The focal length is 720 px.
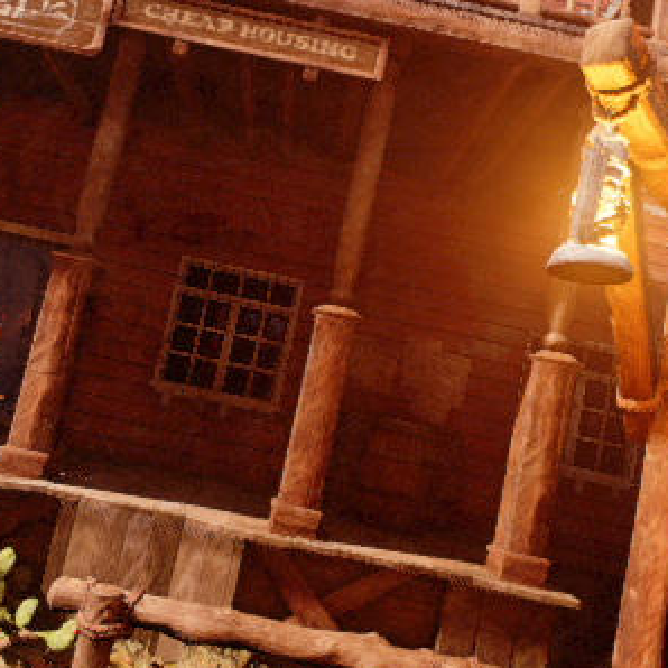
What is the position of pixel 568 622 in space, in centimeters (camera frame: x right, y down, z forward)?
(255, 318, 804)

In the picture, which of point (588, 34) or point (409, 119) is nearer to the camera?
point (588, 34)

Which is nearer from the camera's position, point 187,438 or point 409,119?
point 409,119

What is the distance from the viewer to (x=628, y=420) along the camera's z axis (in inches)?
130

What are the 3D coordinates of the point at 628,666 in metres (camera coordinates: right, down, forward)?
(1.21, 1.38, 3.04)

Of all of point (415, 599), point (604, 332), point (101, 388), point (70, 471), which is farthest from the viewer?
point (604, 332)

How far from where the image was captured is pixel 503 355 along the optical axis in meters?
8.22

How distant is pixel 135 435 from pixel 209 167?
10.4ft

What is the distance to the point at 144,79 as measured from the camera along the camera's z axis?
7.14 m

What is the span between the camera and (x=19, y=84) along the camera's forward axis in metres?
7.83

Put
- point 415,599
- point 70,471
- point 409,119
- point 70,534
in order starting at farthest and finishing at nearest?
point 409,119 → point 70,471 → point 415,599 → point 70,534

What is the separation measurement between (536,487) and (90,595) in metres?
3.41

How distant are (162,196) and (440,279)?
3311 millimetres

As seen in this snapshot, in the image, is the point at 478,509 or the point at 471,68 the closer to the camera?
the point at 471,68

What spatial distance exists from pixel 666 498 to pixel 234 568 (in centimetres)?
288

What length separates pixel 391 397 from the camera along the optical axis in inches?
317

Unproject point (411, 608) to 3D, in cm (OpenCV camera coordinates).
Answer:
(54, 199, 521)

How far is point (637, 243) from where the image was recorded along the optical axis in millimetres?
2783

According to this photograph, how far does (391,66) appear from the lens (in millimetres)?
5628

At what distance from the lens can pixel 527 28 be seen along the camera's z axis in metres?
5.17

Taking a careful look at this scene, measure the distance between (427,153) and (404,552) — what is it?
423 cm

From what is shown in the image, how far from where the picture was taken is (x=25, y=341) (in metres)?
15.4

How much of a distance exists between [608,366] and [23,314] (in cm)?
1614
